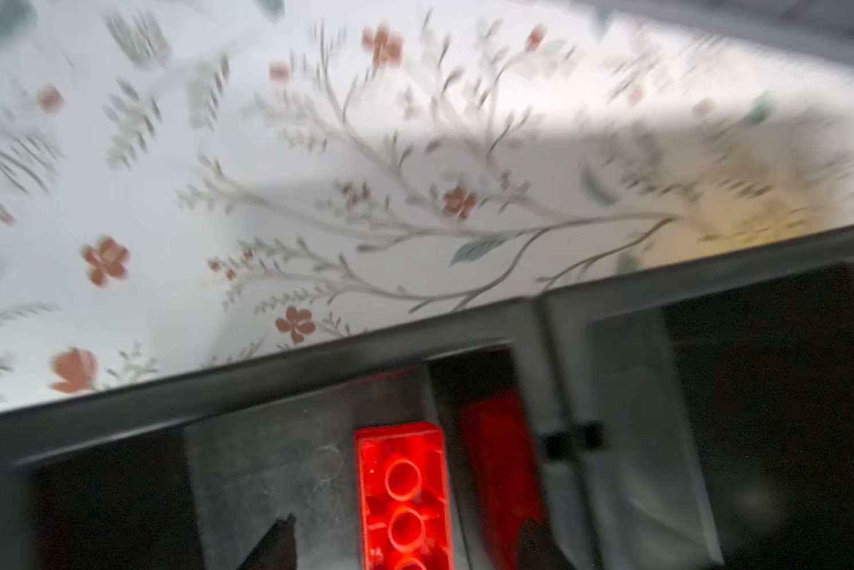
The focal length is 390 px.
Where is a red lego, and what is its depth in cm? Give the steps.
Pixel: (406, 533)
Opposite edges: (362, 536), (450, 529)
Span in pixels = √((450 - 362)² + (536 - 529)²) = 88 px
True span ≈ 3.1 cm
Depth = focal length · true span / span in pixels = 390 · 3.1 / 88 = 13.7 cm
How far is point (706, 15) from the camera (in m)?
0.238
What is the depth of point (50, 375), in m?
0.140
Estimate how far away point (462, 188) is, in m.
0.180
